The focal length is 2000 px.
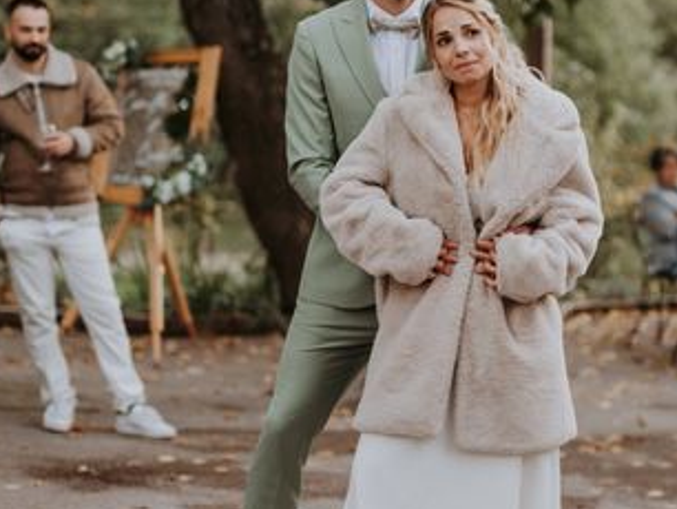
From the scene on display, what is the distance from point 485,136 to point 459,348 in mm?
559

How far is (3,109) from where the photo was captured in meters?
10.3

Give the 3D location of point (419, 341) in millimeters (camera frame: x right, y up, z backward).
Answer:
(209, -226, -5179)

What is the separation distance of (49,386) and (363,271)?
5520 mm

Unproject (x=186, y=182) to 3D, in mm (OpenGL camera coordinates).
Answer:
(-1038, 494, -13749)

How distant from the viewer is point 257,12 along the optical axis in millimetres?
15765

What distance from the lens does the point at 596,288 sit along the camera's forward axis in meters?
19.2

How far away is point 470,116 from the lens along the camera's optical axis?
207 inches

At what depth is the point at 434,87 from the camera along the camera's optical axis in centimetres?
526

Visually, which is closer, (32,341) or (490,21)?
(490,21)

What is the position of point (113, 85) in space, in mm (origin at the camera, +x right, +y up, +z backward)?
(-1616, 1219, -14437)

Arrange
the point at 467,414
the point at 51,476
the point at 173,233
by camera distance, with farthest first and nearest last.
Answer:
the point at 173,233 → the point at 51,476 → the point at 467,414

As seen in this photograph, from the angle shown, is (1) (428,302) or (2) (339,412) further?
(2) (339,412)

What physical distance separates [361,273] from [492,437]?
0.66m

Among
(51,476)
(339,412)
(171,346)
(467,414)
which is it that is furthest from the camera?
(171,346)

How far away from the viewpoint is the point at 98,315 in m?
10.4

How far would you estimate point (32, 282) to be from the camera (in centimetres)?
1040

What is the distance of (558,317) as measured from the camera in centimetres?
543

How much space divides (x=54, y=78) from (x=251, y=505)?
5.19 meters

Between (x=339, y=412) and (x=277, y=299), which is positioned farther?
(x=277, y=299)

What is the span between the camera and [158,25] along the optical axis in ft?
98.7

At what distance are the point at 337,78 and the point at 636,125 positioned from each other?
26109 mm

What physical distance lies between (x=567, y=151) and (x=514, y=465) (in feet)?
2.73
